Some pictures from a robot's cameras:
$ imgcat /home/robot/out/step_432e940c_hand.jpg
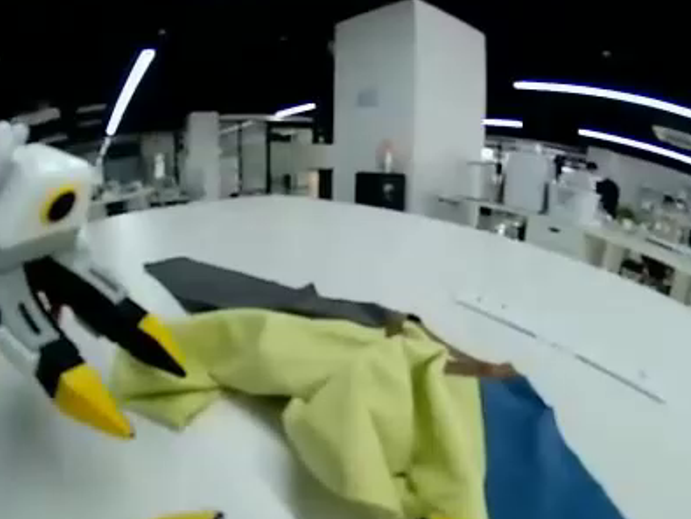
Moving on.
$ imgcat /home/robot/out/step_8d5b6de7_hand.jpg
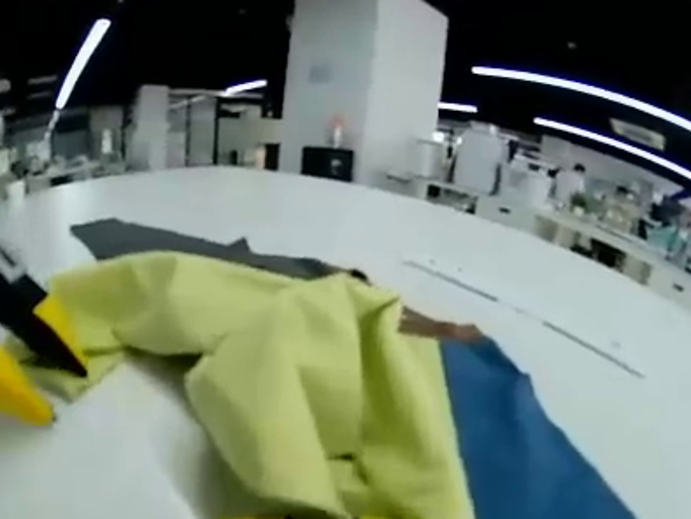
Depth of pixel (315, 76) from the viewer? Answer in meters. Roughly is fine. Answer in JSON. {"answer_m": 3.1}
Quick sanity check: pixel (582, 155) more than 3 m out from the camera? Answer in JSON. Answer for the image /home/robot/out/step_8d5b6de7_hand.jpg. {"answer": true}
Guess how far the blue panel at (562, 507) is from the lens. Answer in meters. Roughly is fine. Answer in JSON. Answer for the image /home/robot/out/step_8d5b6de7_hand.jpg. {"answer_m": 0.1}
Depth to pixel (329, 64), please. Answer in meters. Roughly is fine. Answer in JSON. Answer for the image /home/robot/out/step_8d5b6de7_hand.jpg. {"answer_m": 3.0}
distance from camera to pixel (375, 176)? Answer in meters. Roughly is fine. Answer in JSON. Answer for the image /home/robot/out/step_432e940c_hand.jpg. {"answer_m": 2.8}
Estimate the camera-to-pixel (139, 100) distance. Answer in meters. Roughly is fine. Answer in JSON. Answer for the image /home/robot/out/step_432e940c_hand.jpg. {"answer_m": 4.9}
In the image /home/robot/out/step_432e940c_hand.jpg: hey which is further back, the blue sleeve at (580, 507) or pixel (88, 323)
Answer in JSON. {"answer": "pixel (88, 323)"}
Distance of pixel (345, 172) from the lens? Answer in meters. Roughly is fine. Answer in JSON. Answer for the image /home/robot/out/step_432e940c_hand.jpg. {"answer_m": 3.5}
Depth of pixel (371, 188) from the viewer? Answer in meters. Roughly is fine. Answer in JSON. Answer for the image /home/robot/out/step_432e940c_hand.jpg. {"answer_m": 2.9}
